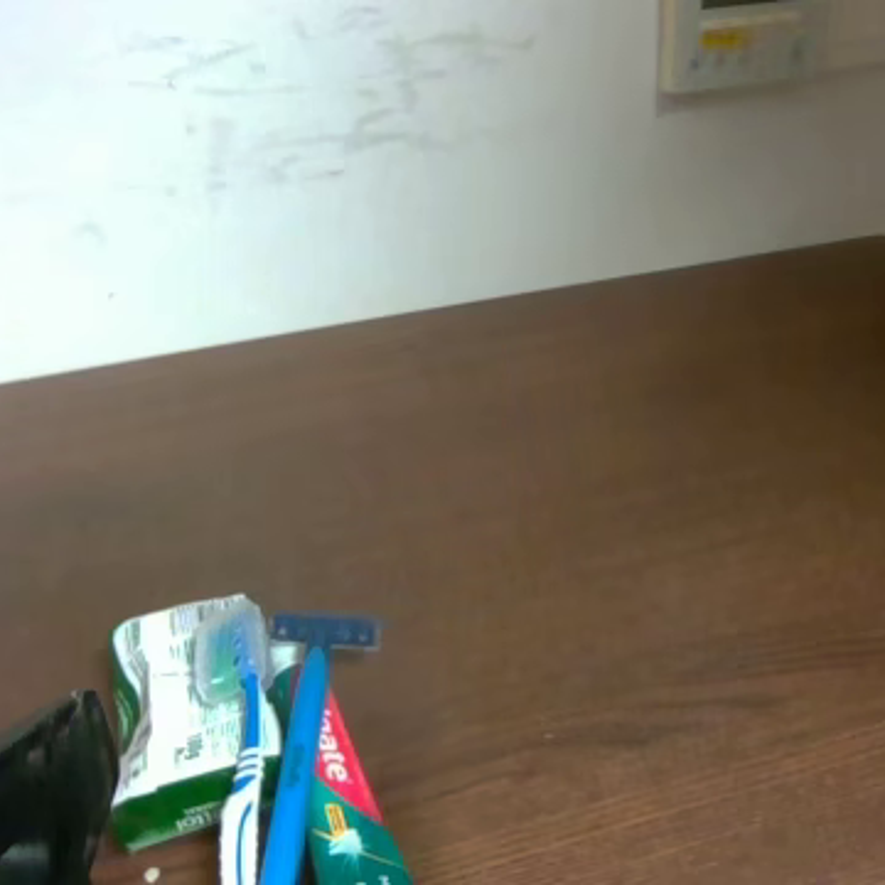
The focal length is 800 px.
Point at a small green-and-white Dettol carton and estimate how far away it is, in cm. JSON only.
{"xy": [175, 733], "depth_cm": 26.7}
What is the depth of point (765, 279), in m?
0.65
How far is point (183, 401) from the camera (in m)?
0.53
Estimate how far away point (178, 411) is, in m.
0.52
